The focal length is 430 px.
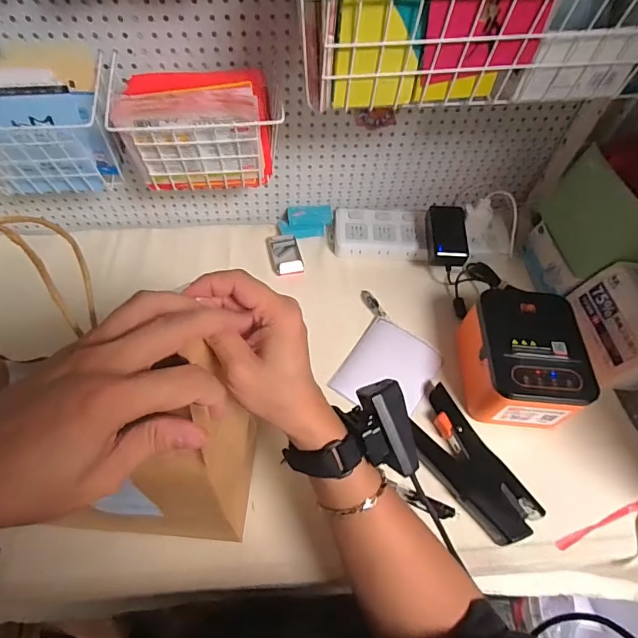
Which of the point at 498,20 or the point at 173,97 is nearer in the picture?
the point at 498,20

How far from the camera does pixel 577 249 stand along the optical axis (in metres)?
0.592

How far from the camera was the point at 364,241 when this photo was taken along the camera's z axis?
2.146 feet

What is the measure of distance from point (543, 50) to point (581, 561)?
0.502 m

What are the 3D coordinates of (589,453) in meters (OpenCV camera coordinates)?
(0.320, 0.161, 0.533)

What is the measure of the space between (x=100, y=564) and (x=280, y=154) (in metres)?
0.542

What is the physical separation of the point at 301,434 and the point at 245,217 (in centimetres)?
46.3

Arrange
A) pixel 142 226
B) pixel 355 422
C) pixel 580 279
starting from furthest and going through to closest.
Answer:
1. pixel 142 226
2. pixel 580 279
3. pixel 355 422

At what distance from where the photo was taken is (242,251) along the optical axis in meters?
0.656

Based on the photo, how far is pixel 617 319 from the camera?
55.1 centimetres

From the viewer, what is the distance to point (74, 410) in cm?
18.1

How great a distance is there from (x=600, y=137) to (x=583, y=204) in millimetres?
105

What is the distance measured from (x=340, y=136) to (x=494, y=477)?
1.516ft

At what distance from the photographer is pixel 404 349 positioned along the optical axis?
1.841 feet

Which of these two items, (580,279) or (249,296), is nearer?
(249,296)

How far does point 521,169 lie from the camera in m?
0.674

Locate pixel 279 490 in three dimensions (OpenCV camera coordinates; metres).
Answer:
(-0.046, 0.190, 0.471)

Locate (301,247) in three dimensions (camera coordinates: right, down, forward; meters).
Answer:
(-0.029, -0.110, 0.656)

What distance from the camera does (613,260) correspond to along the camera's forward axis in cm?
55.6

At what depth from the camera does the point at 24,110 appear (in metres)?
0.447

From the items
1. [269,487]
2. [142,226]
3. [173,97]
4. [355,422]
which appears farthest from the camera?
[142,226]

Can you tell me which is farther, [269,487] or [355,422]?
[269,487]

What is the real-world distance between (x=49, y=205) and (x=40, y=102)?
0.213 m
